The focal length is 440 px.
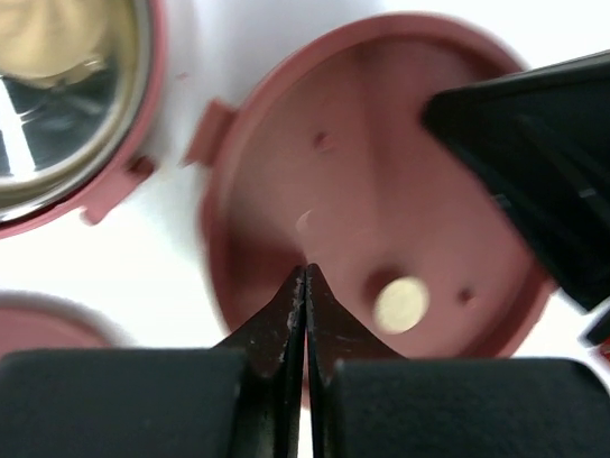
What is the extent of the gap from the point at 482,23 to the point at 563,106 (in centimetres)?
18.2

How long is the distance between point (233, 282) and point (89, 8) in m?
0.126

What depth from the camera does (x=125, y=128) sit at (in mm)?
158

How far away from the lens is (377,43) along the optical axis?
0.460 ft

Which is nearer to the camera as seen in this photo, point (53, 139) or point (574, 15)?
point (53, 139)

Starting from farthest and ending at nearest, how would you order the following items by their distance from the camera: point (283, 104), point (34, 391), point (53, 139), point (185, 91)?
point (185, 91)
point (53, 139)
point (283, 104)
point (34, 391)

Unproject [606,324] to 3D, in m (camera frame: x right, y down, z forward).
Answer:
(0.068, 0.021, 0.098)

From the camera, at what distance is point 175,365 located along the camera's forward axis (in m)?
0.034

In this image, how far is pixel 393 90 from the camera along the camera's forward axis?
0.147 metres

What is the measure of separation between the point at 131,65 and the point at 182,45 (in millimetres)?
30

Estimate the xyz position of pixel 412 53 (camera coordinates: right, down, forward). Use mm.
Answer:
(36, -58, 145)

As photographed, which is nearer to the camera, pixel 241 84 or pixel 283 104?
pixel 283 104

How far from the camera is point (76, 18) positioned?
0.554ft

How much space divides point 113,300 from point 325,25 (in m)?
0.181

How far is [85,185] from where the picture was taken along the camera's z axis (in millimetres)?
154

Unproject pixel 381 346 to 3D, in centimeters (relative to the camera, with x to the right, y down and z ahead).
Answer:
(1.4, 2.2, 8.2)

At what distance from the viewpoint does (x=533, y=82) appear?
0.373 ft

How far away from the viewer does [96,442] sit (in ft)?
0.101

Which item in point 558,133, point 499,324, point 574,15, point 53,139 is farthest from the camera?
point 574,15

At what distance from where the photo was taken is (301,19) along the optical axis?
227 millimetres

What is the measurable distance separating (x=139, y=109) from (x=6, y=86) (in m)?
0.079

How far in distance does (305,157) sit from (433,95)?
0.049m

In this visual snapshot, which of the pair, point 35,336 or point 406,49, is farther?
point 35,336
